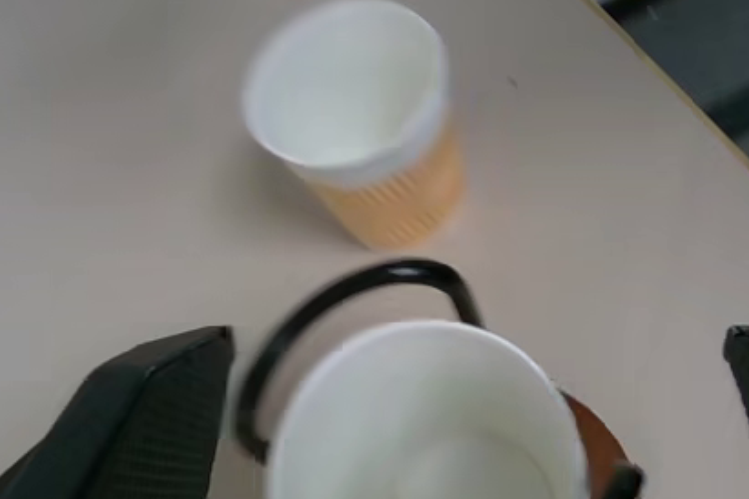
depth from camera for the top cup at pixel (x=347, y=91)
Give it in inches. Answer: Roughly 10.4 in.
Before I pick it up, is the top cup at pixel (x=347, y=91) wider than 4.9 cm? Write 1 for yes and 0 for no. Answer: 1
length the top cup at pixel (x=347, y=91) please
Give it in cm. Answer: Looks like 9.5 cm.
